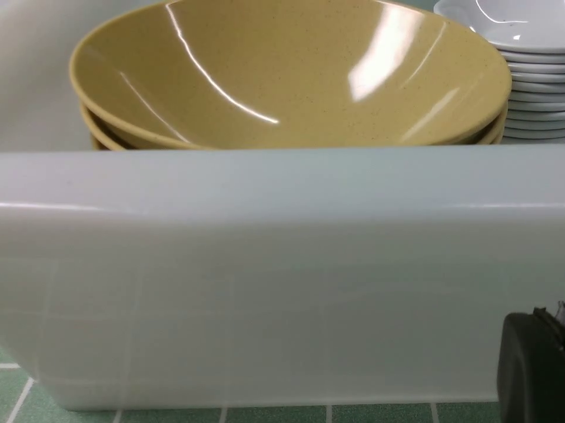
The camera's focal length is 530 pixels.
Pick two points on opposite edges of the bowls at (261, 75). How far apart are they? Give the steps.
Real span ≈ 22.1 cm
Endpoints: (69, 75), (510, 75)
Span in the image = 510 − 69 = 441 px
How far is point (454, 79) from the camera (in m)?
0.330
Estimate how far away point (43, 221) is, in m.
0.146
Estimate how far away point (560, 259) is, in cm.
15.5
